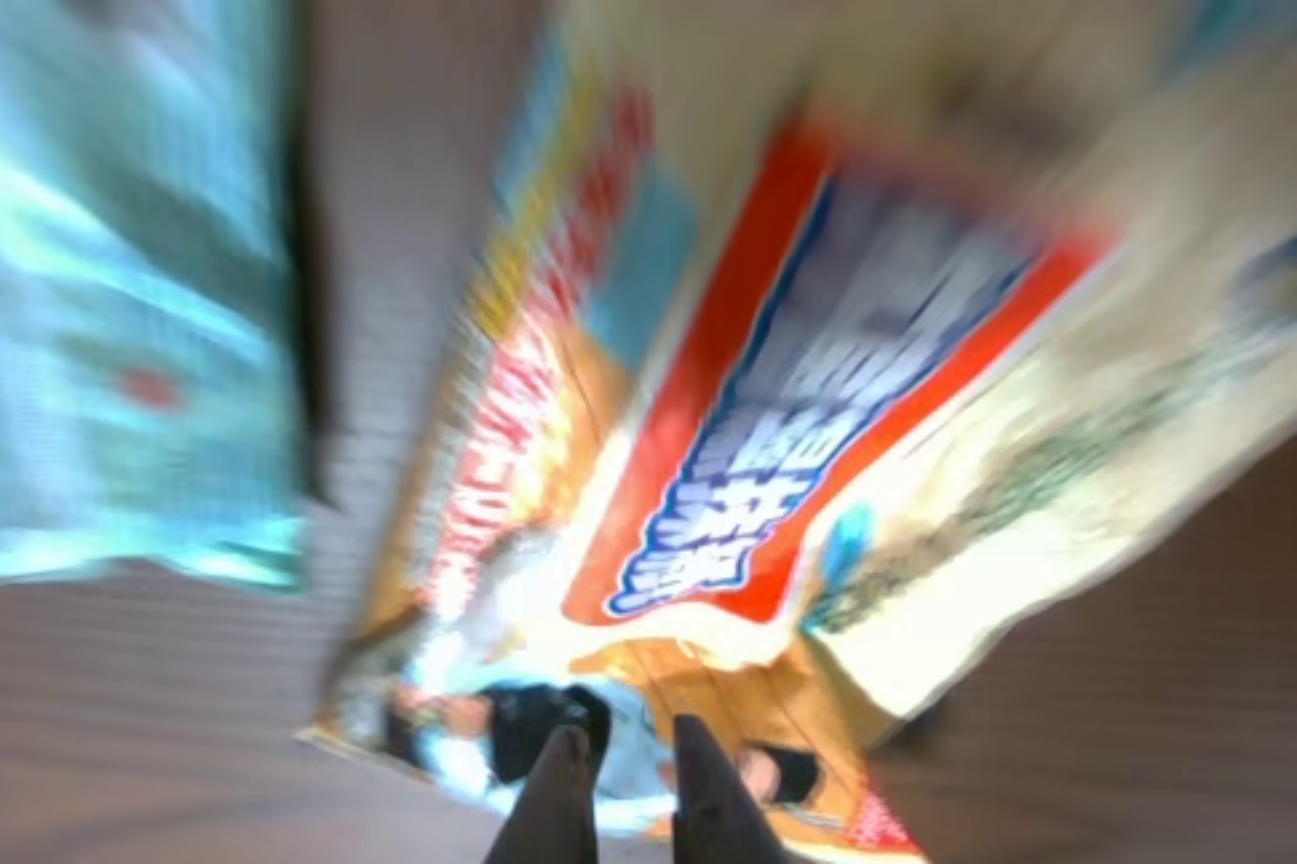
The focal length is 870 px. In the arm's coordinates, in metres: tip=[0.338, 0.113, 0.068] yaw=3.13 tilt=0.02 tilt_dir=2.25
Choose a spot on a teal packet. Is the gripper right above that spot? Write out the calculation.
Teal packet: at (28, 365)
Where the gripper would land: (600, 479)
Error right in the image ≈ -0.074 m
Error up in the image ≈ 0.037 m
Image right, in the arm's axes = (cos(yaw), sin(yaw)) = (cos(3.13), sin(3.13)) = (-1.000, 0.012)
Image up, in the arm's axes = (-sin(yaw), cos(yaw)) = (-0.012, -1.000)
Move = error right · image right + error up · image up = -0.074 · (-1.000, 0.012) + 0.037 · (-0.012, -1.000) = (0.074, -0.038) m
Target = tip + move = (0.338, 0.113) + (0.074, -0.038) = (0.412, 0.075) m
Distance to move = √(0.074² + (-0.038)²) = 0.083 m
Lined up (within 0.02 m)? 0.083 ≥ 0.02, so no
